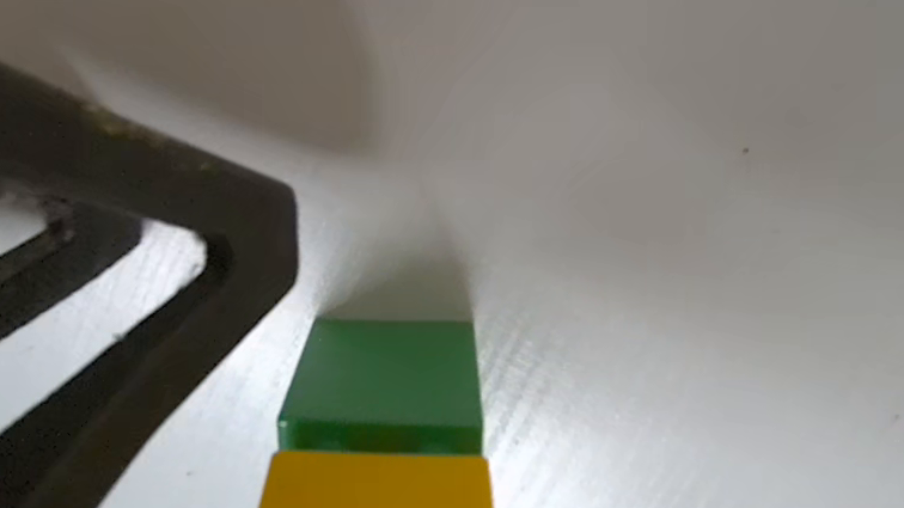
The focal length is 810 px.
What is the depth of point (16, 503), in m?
0.078
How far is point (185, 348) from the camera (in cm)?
9.8
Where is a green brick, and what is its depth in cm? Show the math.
Location: (384, 380)
Opposite edges: (290, 385), (478, 388)
Size in pixels = √((478 - 290)² + (388 - 385)²) = 188 px
Real size ≈ 3.1 cm
Depth = focal length · real size / size in pixels = 810 · 3.1 / 188 = 13.4 cm
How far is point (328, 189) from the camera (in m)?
0.146
